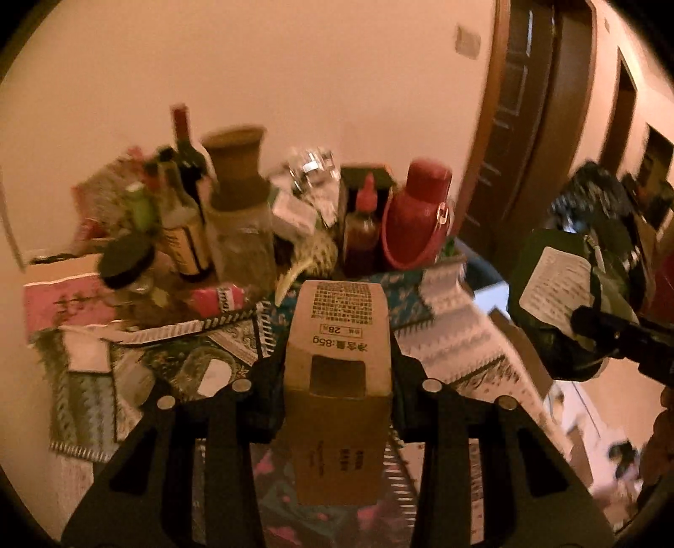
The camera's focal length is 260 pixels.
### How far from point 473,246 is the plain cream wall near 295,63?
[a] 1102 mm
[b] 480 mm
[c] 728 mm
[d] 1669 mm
d

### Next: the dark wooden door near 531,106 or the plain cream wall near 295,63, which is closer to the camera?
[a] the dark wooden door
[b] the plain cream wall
b

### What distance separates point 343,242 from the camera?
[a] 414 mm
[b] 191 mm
a

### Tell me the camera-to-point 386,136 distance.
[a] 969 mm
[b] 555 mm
b

